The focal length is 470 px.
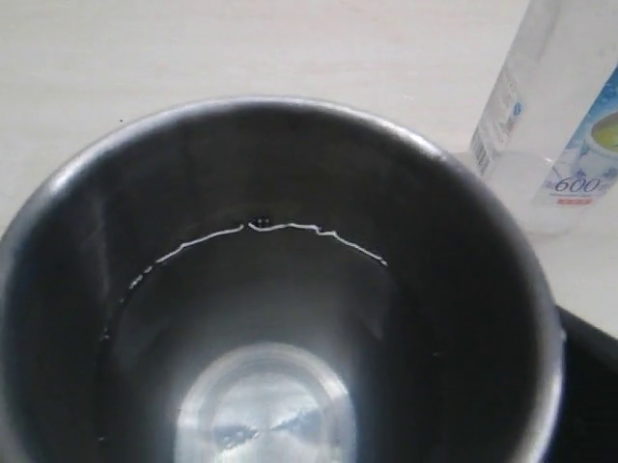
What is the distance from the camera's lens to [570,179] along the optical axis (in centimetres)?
21.5

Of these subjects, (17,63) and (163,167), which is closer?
(163,167)

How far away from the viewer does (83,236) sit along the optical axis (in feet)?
0.308

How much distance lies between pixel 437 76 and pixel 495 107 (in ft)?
0.359

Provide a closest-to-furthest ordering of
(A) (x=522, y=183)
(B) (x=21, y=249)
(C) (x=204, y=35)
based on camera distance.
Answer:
(B) (x=21, y=249)
(A) (x=522, y=183)
(C) (x=204, y=35)

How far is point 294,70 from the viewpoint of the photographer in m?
0.321

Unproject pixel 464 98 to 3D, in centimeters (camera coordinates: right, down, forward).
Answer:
(10.4, -7.3, 31.4)

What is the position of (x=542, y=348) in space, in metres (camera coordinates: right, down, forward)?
(0.038, 0.022, 0.077)

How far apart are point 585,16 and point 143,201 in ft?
0.537

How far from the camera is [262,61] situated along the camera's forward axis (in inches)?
12.83

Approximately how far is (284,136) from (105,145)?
38 mm

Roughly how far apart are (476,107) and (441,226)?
9.07 inches

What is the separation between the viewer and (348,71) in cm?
32.5

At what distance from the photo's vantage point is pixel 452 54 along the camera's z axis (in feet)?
1.141

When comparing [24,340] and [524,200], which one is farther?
[524,200]

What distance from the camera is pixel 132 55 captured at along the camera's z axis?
1.045ft

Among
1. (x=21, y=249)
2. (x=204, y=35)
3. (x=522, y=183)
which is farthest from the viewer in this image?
(x=204, y=35)

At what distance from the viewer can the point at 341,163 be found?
11.3cm

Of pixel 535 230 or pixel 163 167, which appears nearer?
pixel 163 167

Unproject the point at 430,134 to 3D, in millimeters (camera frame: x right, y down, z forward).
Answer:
(75, -46, 289)

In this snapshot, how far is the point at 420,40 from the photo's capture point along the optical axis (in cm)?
35.8

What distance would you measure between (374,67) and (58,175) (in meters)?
0.279

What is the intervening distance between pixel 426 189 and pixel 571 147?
0.436ft
